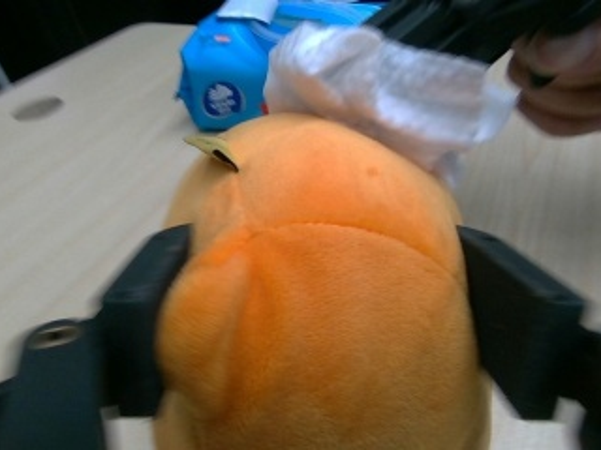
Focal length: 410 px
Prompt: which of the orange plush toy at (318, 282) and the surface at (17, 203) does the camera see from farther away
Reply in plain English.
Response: Depth comparison of the orange plush toy at (318, 282) and the surface at (17, 203): the farther is the surface at (17, 203).

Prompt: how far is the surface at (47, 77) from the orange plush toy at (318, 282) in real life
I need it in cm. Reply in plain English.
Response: The surface at (47, 77) lies at a distance from the orange plush toy at (318, 282) of about 53.2 centimetres.

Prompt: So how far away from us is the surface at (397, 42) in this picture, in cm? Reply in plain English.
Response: From the viewpoint of this photo, the surface at (397, 42) is 12.1 centimetres away.

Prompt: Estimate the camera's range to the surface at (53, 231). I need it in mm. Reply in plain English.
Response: In this image, the depth of the surface at (53, 231) is roughly 266 millimetres.

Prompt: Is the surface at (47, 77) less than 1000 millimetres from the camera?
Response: Yes.

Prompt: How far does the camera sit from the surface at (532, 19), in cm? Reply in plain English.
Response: The distance between the lens and the surface at (532, 19) is 11.9 centimetres.

